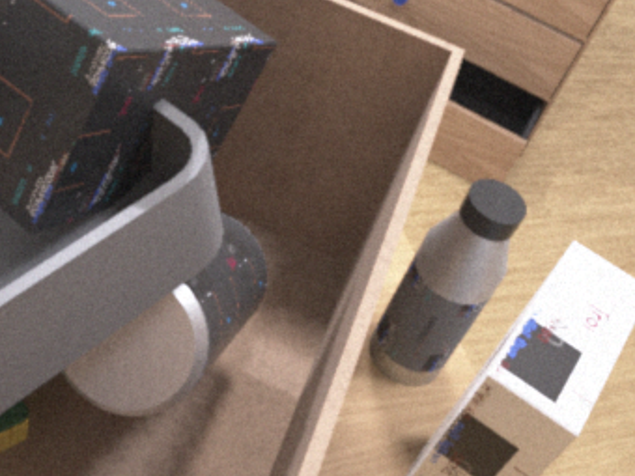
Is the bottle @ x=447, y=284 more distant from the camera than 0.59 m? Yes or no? No.
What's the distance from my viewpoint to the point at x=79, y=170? About 0.313 m.
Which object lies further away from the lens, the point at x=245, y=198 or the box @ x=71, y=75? The point at x=245, y=198.
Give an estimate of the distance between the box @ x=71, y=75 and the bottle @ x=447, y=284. About 0.231 m.
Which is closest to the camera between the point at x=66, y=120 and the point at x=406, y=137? The point at x=66, y=120.
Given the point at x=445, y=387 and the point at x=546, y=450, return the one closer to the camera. The point at x=546, y=450.
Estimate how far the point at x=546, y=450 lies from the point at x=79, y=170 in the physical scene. About 0.193 m.
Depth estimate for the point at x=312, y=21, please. About 0.458 m.
